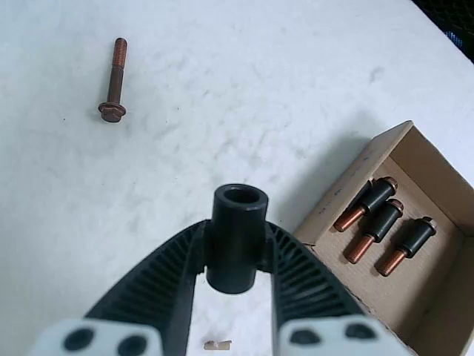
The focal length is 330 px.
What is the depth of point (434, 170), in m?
0.309
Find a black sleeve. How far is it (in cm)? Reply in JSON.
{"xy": [237, 249], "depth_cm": 12.3}
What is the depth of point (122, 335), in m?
0.073
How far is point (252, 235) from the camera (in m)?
0.122
